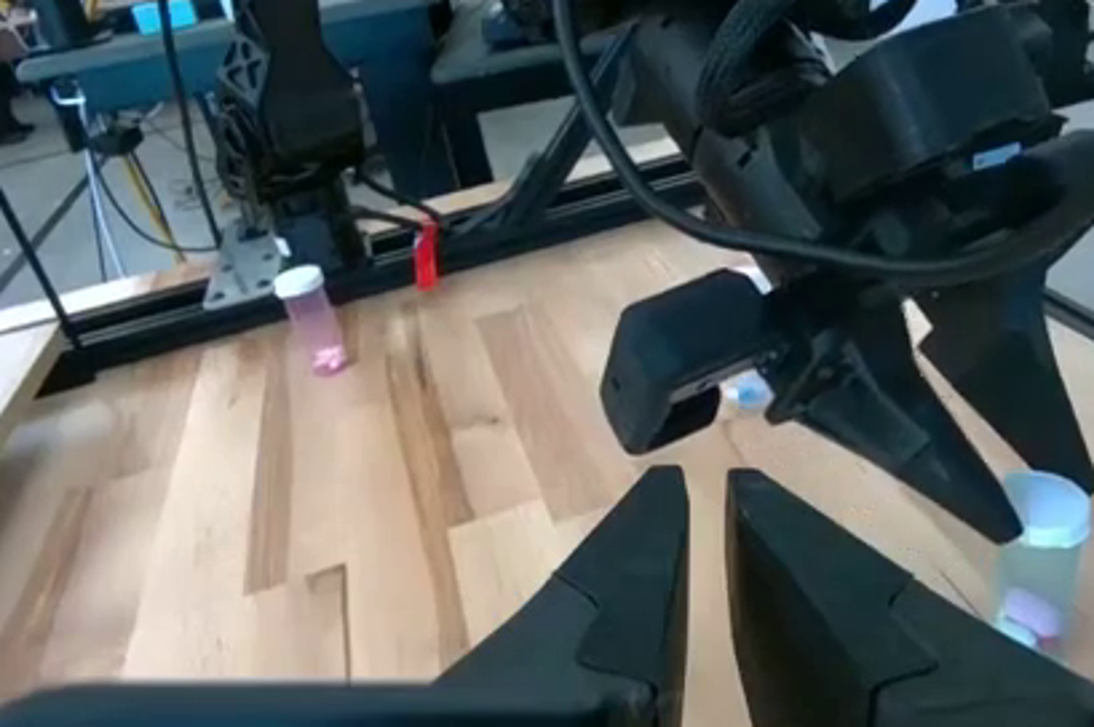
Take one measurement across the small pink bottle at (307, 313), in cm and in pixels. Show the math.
Physical span ≈ 6.8 cm
Edges: (293, 268), (327, 375)
Apparent span = √((327 - 293)² + (375 - 268)²) = 112 px
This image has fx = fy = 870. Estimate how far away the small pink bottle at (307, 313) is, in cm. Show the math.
Distance from the camera = focal length × physical span / apparent span = 870 × 6.8 / 112 = 52.8 cm
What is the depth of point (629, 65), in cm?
30.5
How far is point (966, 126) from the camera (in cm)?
21.9
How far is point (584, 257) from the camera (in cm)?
60.9
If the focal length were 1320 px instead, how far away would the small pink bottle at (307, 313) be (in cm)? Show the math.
Distance from the camera = focal length × physical span / apparent span = 1320 × 6.8 / 112 = 80.1 cm
